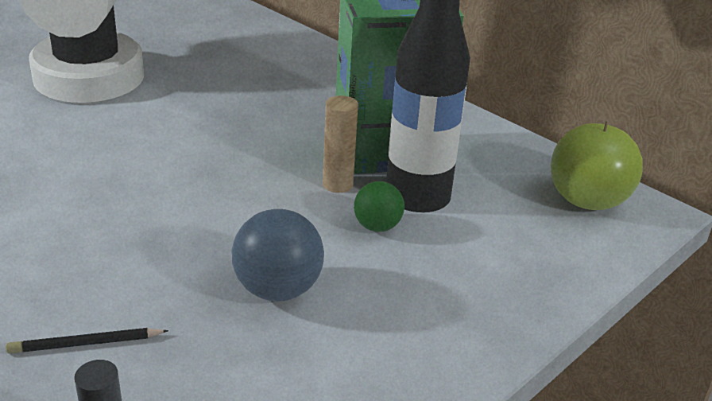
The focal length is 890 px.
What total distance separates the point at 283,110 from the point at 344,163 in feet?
0.529

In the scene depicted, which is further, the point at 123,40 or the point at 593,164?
the point at 123,40

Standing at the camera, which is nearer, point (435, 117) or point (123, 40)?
point (435, 117)

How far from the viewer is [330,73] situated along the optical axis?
0.995 meters

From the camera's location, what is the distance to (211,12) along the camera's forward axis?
3.661 ft

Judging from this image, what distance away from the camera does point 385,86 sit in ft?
2.559

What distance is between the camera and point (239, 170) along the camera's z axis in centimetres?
82.3

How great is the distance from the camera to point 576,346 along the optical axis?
2.199ft

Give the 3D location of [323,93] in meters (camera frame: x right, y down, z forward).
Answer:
(-0.035, -0.115, 0.955)

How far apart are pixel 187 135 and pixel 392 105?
212 millimetres

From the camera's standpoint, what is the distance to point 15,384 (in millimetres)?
594

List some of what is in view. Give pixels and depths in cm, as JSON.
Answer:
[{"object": "ball", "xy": [277, 255], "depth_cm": 63.3}, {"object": "cylinder", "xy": [339, 143], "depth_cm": 77.2}, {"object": "pen", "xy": [81, 340], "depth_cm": 62.3}]

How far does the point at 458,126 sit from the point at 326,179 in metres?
0.130

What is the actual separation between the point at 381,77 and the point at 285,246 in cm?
21.0

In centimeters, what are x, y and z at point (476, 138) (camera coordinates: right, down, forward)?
(12.1, -6.2, 89.3)

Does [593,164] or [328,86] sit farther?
[328,86]

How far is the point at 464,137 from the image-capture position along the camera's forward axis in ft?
2.935

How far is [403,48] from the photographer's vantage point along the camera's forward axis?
71.7 centimetres
